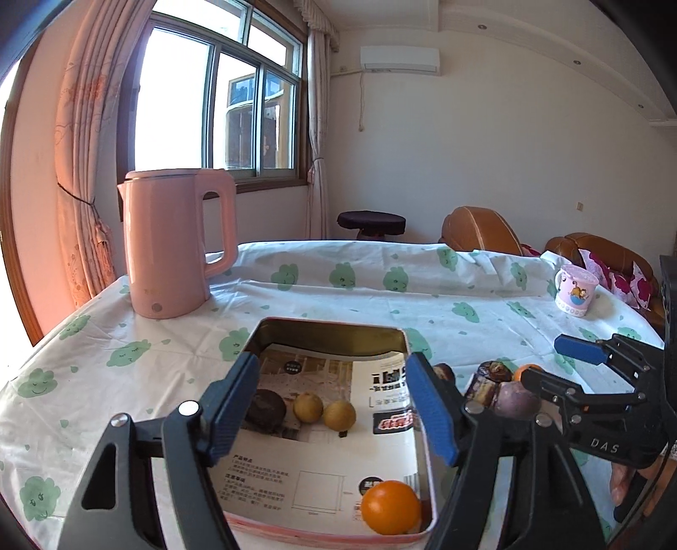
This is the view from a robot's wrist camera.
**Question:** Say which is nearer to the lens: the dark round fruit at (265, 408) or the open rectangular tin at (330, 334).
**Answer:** The dark round fruit is the nearer one.

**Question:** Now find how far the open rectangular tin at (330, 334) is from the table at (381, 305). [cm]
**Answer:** Approximately 14.3 centimetres.

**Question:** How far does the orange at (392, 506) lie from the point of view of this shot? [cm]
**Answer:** 9.7 centimetres or so.

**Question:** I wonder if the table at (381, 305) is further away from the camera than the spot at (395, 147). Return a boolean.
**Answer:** False

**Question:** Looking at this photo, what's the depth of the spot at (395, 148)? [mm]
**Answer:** Close to 2166 millimetres.

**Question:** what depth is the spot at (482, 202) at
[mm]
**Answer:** About 2093 millimetres from the camera.

